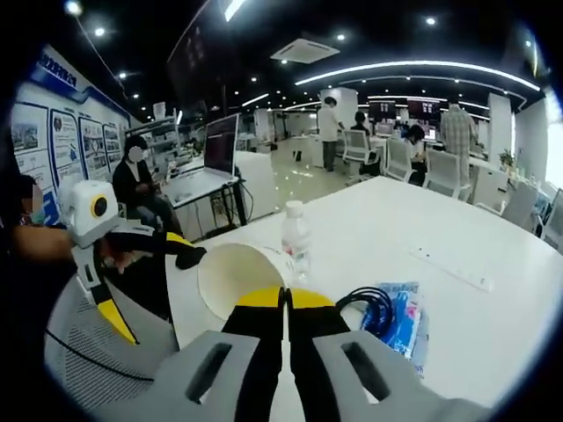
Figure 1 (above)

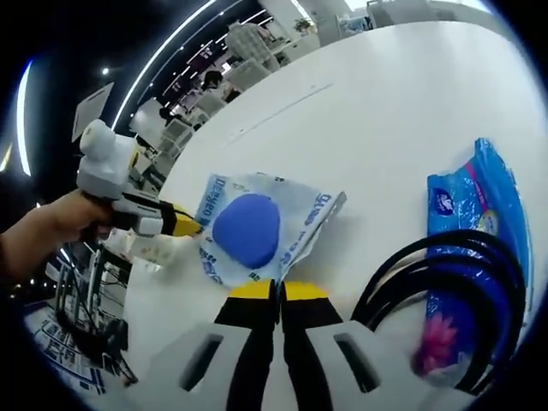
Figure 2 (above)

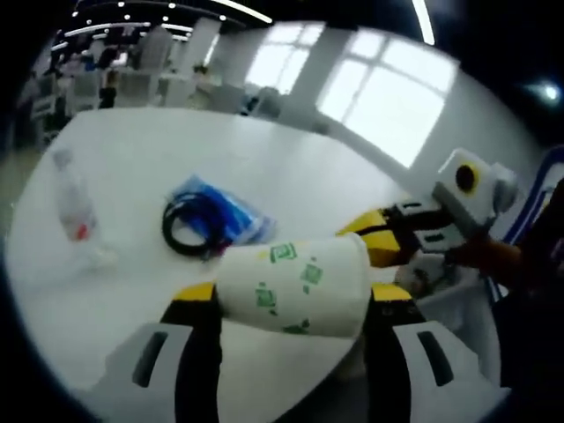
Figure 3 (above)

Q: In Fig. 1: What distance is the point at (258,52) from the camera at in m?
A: 2.71
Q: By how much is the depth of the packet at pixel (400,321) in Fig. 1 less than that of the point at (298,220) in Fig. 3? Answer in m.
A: 0.26
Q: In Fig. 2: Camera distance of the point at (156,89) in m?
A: 3.57
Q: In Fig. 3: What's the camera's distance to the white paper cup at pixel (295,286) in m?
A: 0.09
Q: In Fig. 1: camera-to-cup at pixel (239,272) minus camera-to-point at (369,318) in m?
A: -0.12
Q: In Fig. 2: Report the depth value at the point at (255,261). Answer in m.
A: 0.15
